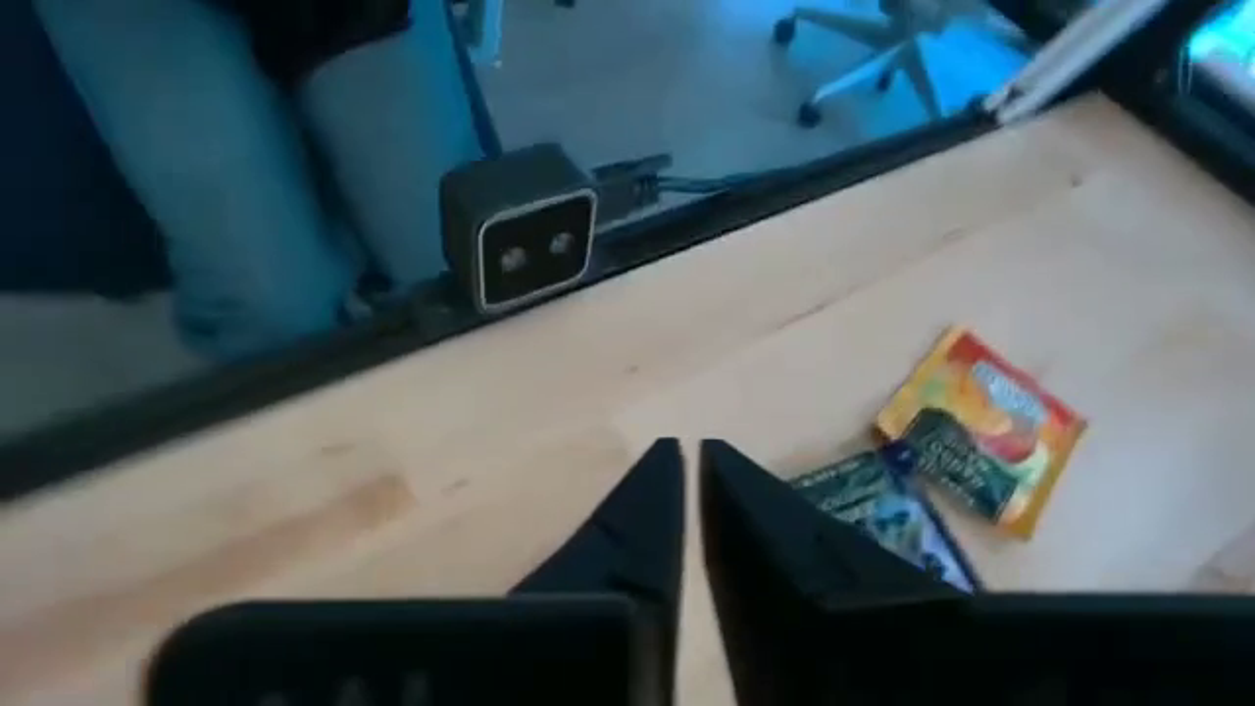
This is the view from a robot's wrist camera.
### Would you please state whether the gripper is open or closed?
Nearly closed, with a narrow gap

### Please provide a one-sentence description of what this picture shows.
A dark gripper is positioned above a light wooden tabletop bearing two small packets, with a boxy dark device at the table's edge and a person's legs and a wheeled chair base visible beyond it.

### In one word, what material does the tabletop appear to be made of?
Wood

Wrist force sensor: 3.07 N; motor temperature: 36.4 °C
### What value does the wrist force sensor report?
3.07 N

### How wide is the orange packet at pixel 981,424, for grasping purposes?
Just about 6.7 cm.

